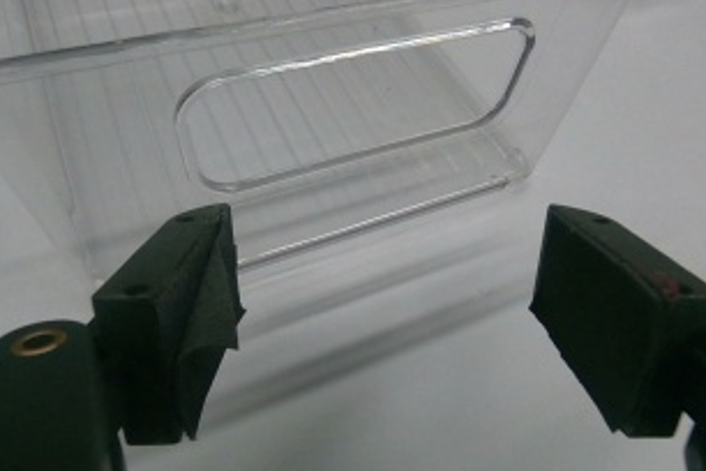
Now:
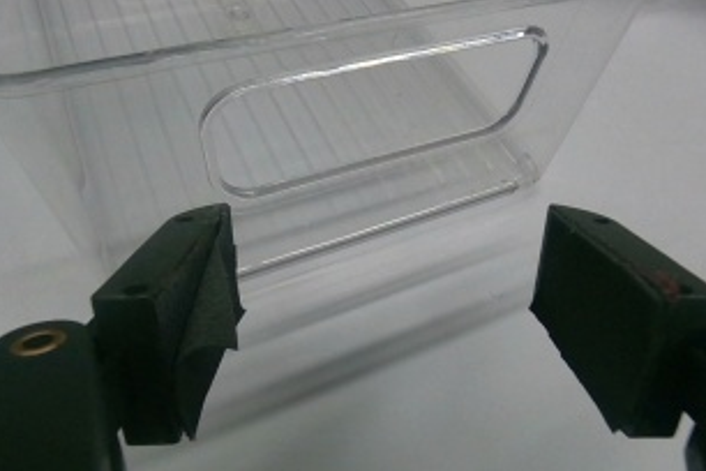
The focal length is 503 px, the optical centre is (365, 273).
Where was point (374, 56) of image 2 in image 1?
[358, 46]
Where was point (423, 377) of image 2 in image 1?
[411, 374]
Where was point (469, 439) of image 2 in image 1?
[458, 437]
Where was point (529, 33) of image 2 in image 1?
[515, 24]
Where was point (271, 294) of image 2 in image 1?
[257, 290]
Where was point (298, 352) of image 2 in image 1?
[285, 349]
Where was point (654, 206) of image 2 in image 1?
[645, 200]
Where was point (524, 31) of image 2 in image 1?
[511, 22]
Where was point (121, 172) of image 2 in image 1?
[97, 165]
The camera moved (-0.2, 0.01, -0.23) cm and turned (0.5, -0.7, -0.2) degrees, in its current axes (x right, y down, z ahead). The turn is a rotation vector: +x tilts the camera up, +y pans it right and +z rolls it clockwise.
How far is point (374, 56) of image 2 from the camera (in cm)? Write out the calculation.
Match in image 1: (358, 46)
Lens distortion: small
With the camera's turn undone = (358, 46) rotated by (-0.5, 0.7, 0.2) degrees = (365, 51)
Disparity in x = 365 - 374 = -9 px, too small to triangulate
Estimated depth ~ 10.4 cm
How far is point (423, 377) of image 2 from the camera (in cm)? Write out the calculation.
Match in image 1: (411, 374)
Lens distortion: small
With the camera's turn undone = (411, 374) rotated by (-0.5, 0.7, 0.2) degrees = (417, 379)
Disparity in x = 417 - 423 = -6 px, too small to triangulate
Estimated depth ~ 14.6 cm
